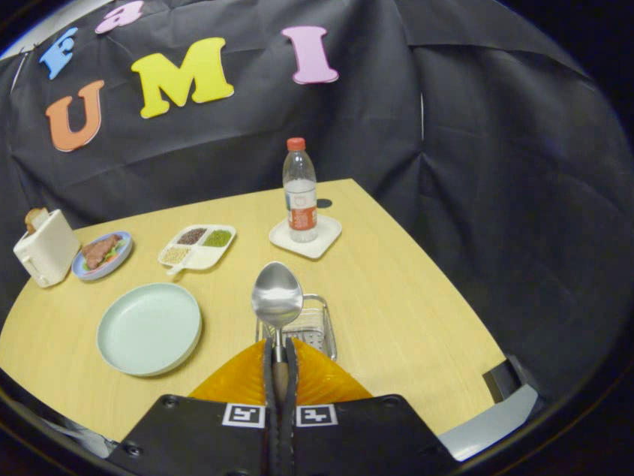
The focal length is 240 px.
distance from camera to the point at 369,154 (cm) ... 89
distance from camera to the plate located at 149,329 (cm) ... 30
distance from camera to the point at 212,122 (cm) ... 69
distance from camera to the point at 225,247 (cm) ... 48
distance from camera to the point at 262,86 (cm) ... 66
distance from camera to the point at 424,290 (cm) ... 36
